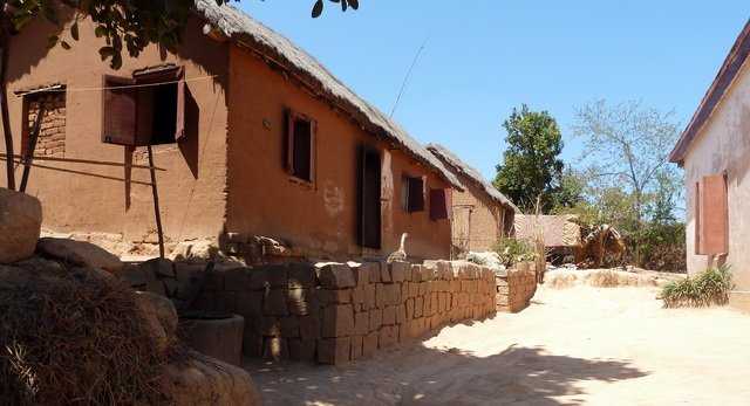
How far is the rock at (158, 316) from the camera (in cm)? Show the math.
Opposite edges: (136, 291), (167, 349)
Actual size ≈ 36.5 cm
Size in pixels = √((167 - 136)² + (349 - 291)²) = 66 px
Focal length ≈ 660 px
Distance from the camera = focal length × actual size / size in pixels = 660 × 36.5 / 66 = 365.0 cm
